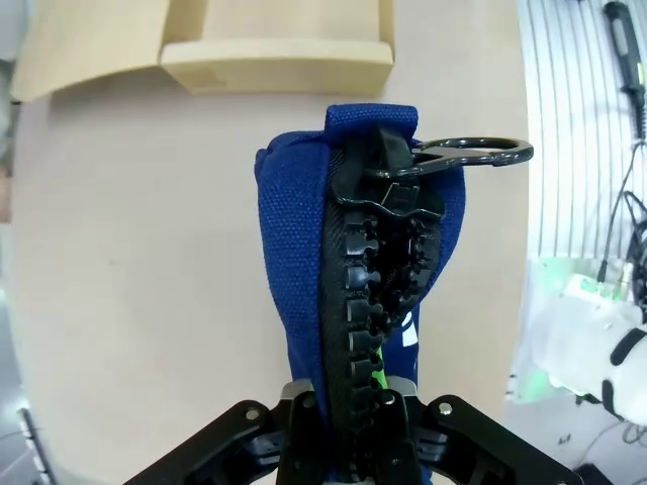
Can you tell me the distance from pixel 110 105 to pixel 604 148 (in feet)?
2.314

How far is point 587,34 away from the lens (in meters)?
0.447

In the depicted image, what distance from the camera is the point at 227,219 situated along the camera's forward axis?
33.7cm

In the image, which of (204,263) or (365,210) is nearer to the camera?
(365,210)

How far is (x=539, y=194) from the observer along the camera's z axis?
1.561ft

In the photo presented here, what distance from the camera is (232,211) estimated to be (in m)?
0.336

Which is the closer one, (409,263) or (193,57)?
(409,263)

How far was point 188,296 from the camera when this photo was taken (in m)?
0.343

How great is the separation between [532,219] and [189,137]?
0.464 metres

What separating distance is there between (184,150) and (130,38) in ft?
0.403

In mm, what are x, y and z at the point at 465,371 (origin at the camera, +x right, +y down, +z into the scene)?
(148, 129, 349)

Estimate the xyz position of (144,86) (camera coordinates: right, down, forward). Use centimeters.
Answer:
(-18.6, -16.8, 32.4)

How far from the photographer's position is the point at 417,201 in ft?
0.337

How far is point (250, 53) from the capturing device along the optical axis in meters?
0.238

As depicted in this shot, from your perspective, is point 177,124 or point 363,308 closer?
point 363,308

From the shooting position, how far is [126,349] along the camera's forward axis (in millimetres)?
348

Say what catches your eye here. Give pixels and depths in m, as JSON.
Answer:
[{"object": "box", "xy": [279, 61], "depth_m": 0.245}, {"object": "pouch", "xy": [298, 263], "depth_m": 0.095}]

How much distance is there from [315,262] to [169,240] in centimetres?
28.6
